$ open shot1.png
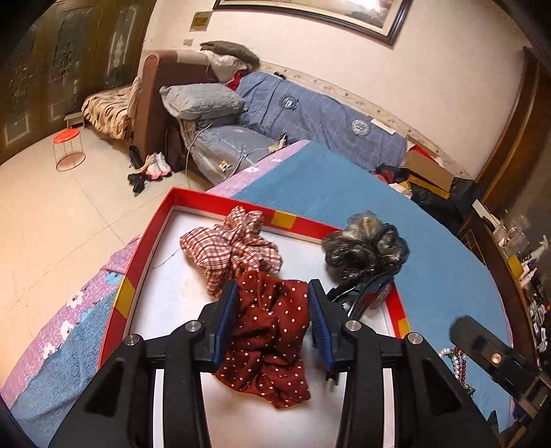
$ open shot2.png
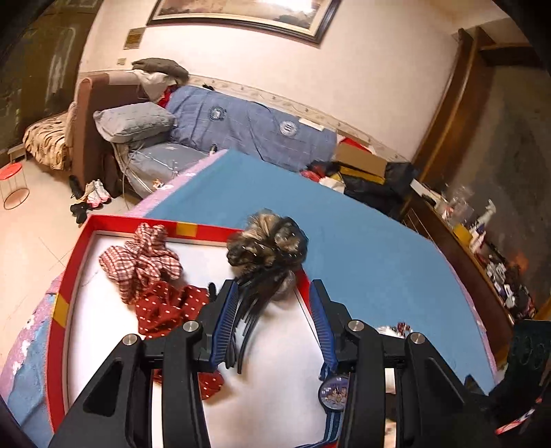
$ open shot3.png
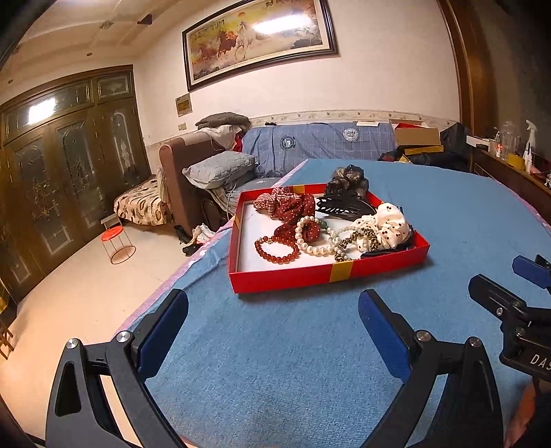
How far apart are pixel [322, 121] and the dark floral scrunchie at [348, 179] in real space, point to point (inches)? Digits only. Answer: 69.2
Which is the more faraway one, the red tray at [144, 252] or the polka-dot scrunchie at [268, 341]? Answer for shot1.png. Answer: red tray
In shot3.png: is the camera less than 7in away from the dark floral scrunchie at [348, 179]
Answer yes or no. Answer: no
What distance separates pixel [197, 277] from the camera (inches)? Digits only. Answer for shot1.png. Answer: 6.7
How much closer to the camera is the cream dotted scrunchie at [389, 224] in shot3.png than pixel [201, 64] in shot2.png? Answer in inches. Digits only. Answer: 46.4
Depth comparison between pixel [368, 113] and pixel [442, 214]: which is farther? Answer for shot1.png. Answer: pixel [368, 113]
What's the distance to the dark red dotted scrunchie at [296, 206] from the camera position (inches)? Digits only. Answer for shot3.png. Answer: 13.3
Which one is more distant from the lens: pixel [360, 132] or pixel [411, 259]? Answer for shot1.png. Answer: pixel [360, 132]
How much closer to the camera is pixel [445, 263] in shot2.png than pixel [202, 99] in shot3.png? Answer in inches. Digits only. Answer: 64.2
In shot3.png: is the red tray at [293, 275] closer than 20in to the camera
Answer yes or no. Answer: yes
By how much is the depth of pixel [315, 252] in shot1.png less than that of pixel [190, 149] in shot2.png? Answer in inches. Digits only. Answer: 47.5
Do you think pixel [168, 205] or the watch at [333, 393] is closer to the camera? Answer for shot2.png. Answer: watch at [333, 393]
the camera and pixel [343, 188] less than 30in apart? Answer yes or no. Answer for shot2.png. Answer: no
